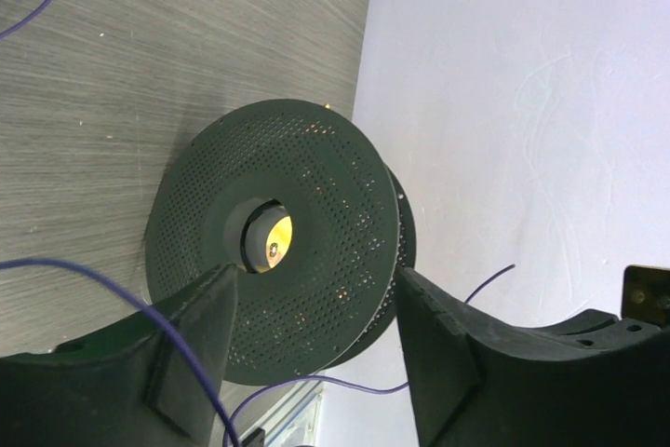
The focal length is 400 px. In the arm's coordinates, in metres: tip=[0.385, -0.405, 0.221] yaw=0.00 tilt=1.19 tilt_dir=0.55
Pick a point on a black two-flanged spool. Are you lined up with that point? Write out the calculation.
Black two-flanged spool: pixel (281, 160)
Spot straight below the gripper: (6, 205)
Error right in the image ≈ 0.122 m
Error up in the image ≈ 0.011 m
Image right, in the arm's axes = (cos(yaw), sin(yaw)) = (cos(0.00), sin(0.00)) = (1.000, 0.000)
Image up, in the arm's axes = (-sin(yaw), cos(yaw)) = (0.000, 1.000)
Move = error right × image right + error up × image up = 0.122 × (1.000, 0.000) + 0.011 × (0.000, 1.000) = (0.122, 0.011) m
New position = tip + move = (0.385, -0.405) + (0.122, 0.011) = (0.507, -0.394) m
Distance to move = √(0.122² + 0.011²) = 0.122 m
Lined up (within 0.02 m)? 0.122 ≥ 0.02, so no
